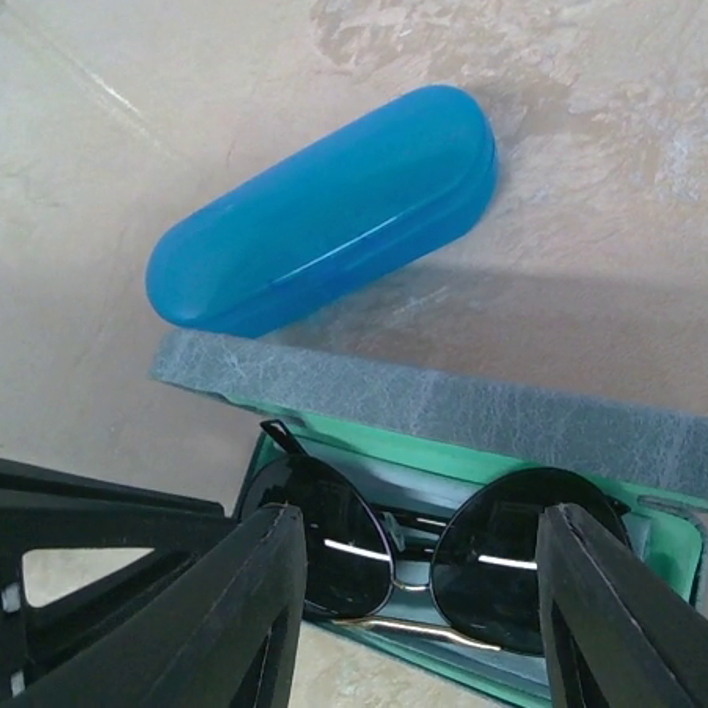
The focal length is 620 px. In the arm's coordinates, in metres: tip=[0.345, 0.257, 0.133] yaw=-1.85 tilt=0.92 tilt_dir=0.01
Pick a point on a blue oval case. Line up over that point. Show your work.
Blue oval case: at (325, 214)
Going straight down, the gripper lands at: (541, 568)
Offset right in the picture: about -0.071 m
Offset up in the picture: about 0.128 m
Picture right, in the arm's axes = (cos(yaw), sin(yaw)) = (cos(-1.85), sin(-1.85)) = (-0.276, -0.961)
Picture up, in the arm's axes = (-sin(yaw), cos(yaw)) = (0.961, -0.276)
Move = offset right * picture right + offset up * picture up = -0.071 * (-0.276, -0.961) + 0.128 * (0.961, -0.276) = (0.143, 0.033) m
Target = tip + move = (0.345, 0.257) + (0.143, 0.033) = (0.488, 0.290) m
Length of the move = sqrt(0.143^2 + 0.033^2) = 0.147 m
Lined up before the move (within 0.02 m)? 0.147 >= 0.02, so no
